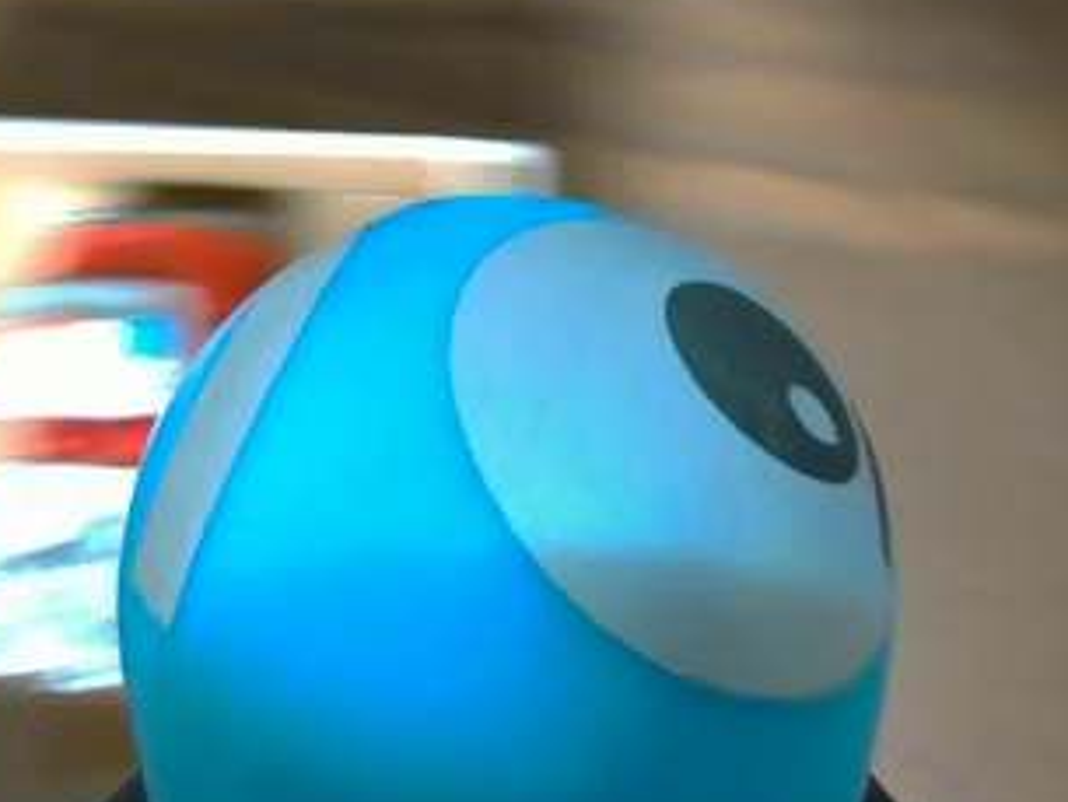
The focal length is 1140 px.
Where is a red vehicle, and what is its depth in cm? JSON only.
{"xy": [85, 334], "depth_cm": 24.1}
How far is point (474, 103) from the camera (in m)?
0.306
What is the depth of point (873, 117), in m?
0.295
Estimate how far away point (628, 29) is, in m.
0.303
